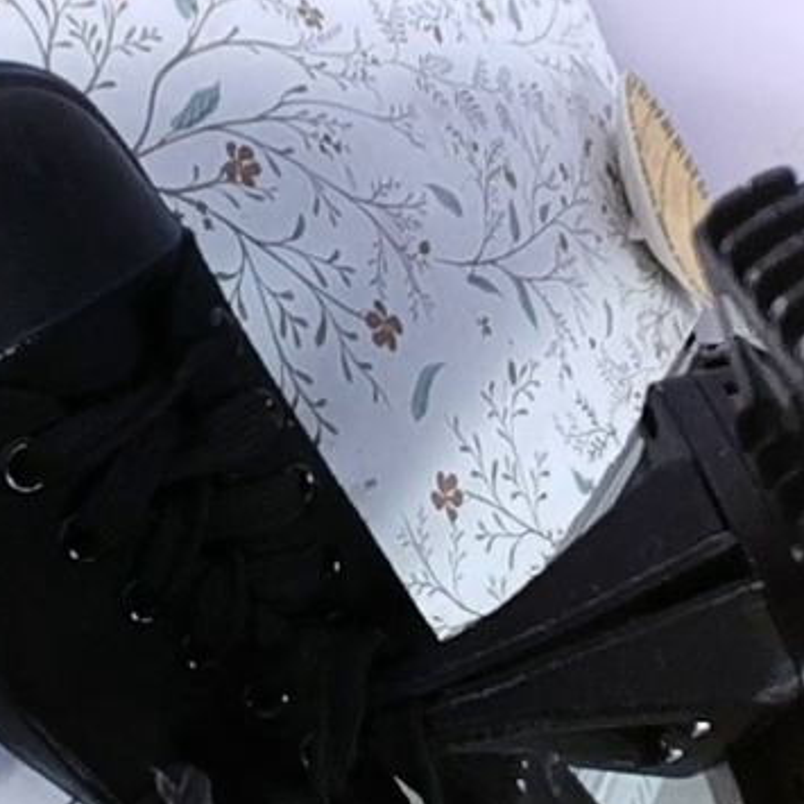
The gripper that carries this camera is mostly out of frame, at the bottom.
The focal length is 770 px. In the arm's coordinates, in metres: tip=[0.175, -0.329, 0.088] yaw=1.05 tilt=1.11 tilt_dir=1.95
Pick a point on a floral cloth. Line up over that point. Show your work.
Floral cloth: pixel (354, 66)
Where the gripper would land: (136, 755)
Gap right in the image ≈ 0.088 m
Gap up in the image ≈ 0.234 m
Image right, in the arm's axes = (cos(yaw), sin(yaw)) = (cos(1.05), sin(1.05)) = (0.498, 0.867)
Image up, in the arm's axes = (-sin(yaw), cos(yaw)) = (-0.867, 0.498)
Move = gap right · image right + gap up · image up = 0.088 · (0.498, 0.867) + 0.234 · (-0.867, 0.498) = (-0.159, 0.193) m
Goal = tip + move = (0.175, -0.329) + (-0.159, 0.193) = (0.016, -0.136) m
Distance to move = √((-0.159)² + 0.193²) = 0.250 m
Already lined up (within 0.02 m)? 0.250 ≥ 0.02, so no
